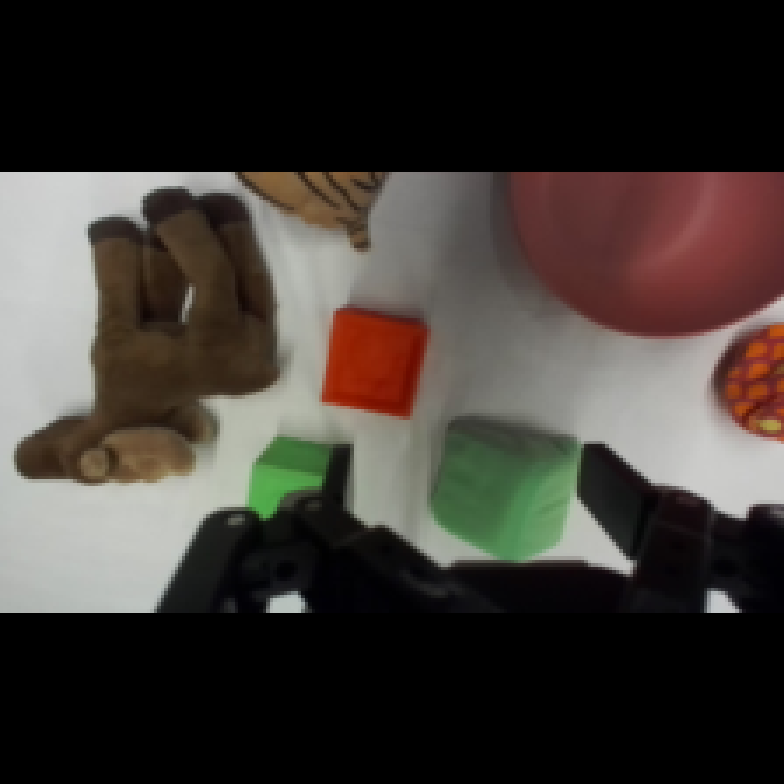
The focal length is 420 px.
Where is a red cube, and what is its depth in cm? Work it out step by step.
Location: (376, 362)
Opposite edges: (364, 411), (383, 315)
Apparent span = √((383 − 364)² + (411 − 315)²) = 98 px
Real span ≈ 5.9 cm
Distance = focal length × real span ÷ apparent span = 420 × 5.9 ÷ 98 = 25.3 cm
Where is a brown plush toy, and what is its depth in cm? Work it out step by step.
Location: (166, 334)
Opposite edges: (97, 326), (270, 383)
Apparent span = √((270 − 97)² + (383 − 326)²) = 182 px
Real span ≈ 10.5 cm
Distance = focal length × real span ÷ apparent span = 420 × 10.5 ÷ 182 = 24.2 cm
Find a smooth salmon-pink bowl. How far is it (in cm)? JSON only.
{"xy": [652, 246], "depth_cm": 27.4}
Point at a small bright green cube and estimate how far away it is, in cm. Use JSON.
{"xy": [292, 474], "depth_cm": 26.7}
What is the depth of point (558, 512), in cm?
29.0
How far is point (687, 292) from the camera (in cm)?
25.7
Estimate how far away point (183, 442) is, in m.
0.27
